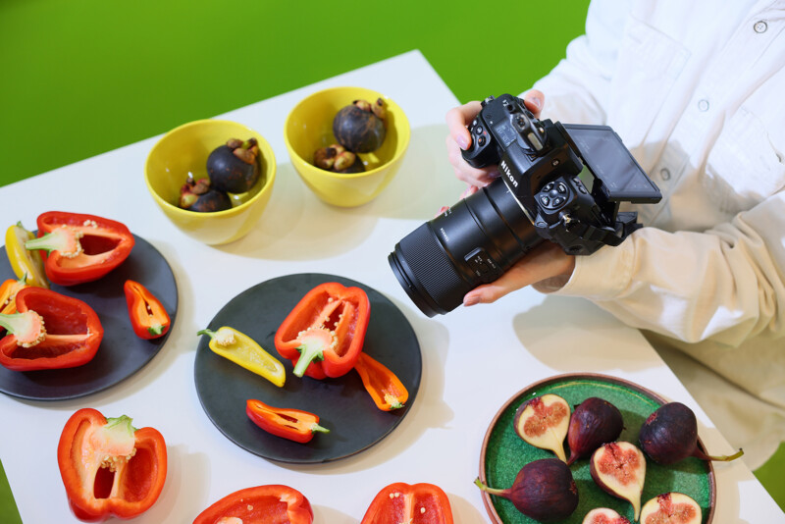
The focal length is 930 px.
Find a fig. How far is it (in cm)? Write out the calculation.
Position in the image: (674, 436)
Opposite edges: (643, 424), (738, 457)
Span in the image = sqrt((738 - 643)^2 + (457 - 424)^2) = 101 px
Actual span: about 8.3 cm
Distance = focal length * actual span / span in the image = 930 * 8.3 / 101 = 76.4 cm
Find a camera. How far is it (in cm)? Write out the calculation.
Position in the image: (523, 204)
Opposite edges: (397, 279), (621, 143)
Span in the image = sqrt((621 - 397)^2 + (279 - 143)^2) = 262 px
Actual span: about 21.5 cm
Distance = focal length * actual span / span in the image = 930 * 21.5 / 262 = 76.3 cm
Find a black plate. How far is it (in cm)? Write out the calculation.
Position in the image: (305, 391)
Opposite edges: (193, 373), (419, 379)
Span in the image = sqrt((419 - 193)^2 + (379 - 373)^2) = 226 px
Actual span: about 19.5 cm
Distance = focal length * actual span / span in the image = 930 * 19.5 / 226 = 80.2 cm
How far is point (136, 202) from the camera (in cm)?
93.0
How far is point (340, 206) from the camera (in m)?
0.942
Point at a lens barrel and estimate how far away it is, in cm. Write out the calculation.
Position in the image: (462, 249)
Opposite edges: (405, 288), (521, 210)
Span in the image = sqrt((521 - 405)^2 + (288 - 210)^2) = 140 px
Actual span: about 11.9 cm
Distance = focal length * actual span / span in the image = 930 * 11.9 / 140 = 79.0 cm
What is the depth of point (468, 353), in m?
0.850
